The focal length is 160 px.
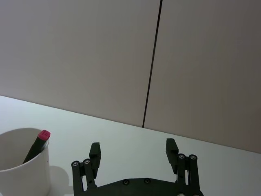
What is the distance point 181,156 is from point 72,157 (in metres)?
0.281

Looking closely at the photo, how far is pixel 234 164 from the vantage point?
0.373 metres

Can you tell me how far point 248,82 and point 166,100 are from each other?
0.581 feet

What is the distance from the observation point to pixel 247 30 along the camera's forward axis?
0.295 m

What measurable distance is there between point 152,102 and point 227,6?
0.825ft

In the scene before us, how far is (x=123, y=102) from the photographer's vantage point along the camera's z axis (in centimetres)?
44.5

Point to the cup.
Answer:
[21,165]

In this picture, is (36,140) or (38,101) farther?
(38,101)

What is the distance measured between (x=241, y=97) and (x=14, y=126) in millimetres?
562

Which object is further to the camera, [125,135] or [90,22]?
[125,135]

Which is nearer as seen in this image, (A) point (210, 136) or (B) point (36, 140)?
(B) point (36, 140)

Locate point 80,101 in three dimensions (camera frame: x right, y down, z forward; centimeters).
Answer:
(-14.6, 1.1, 48.1)

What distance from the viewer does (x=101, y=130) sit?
441 millimetres

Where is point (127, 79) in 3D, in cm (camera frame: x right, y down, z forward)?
(-0.5, -4.9, 40.9)

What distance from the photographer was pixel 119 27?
35.8 cm

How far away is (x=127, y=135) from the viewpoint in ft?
1.415

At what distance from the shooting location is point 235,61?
1.062ft

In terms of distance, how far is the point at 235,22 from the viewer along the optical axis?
295 mm
